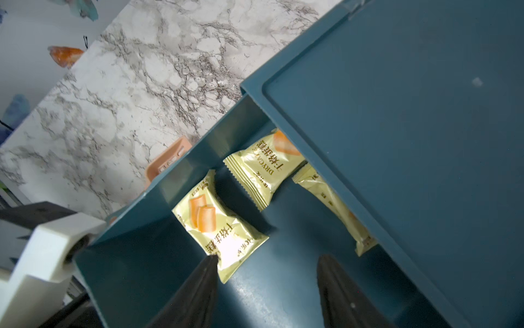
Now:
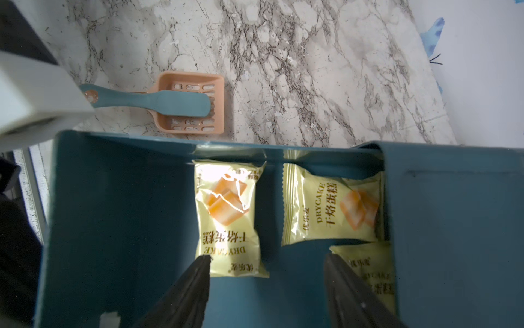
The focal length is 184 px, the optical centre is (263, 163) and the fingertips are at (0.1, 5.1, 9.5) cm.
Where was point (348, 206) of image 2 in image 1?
[281, 145]
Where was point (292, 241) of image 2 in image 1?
[266, 202]
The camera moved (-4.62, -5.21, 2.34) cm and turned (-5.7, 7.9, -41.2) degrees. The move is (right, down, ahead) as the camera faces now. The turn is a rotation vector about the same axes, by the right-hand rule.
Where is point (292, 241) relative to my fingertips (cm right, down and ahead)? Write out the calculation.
In image 1: (266, 202)
Lens distortion: small
Corrected for the turn = (266, 202) rotated by (5.7, -7.9, 41.2) degrees = (222, 169)
Parallax in y = 169 − 241 = -72 px
Pixels from centre = 169 − 163 = 6 px
Depth = (focal length × move down − pixels from centre × move ahead) ÷ parallax = (184 × (-5.21) − 6 × 2.34) ÷ (-72) = (-958.64 − 14.04) ÷ (-72) = -972.68 ÷ (-72) = 13.5 cm
Right of the camera ≈ 2.1 cm
Down from the camera ≈ 5.4 cm
From the fingertips = (right, down, depth) − fingertips = (2.1, 5.4, 13.5) − (0.1, 5.1, 9.5) = (2.0, 0.3, 4.0) cm
Would the fingertips close on that exact spot? no
